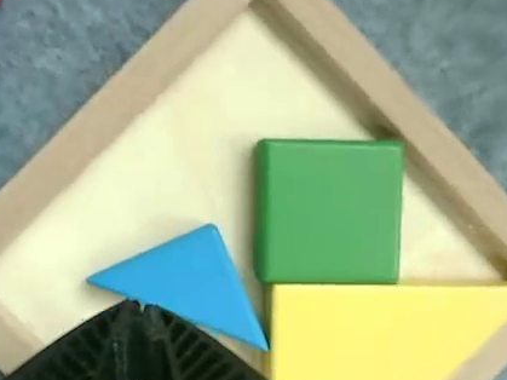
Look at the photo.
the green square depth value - 13.4 centimetres
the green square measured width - 3.6 centimetres
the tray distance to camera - 13.1 centimetres
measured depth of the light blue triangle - 13.5 centimetres
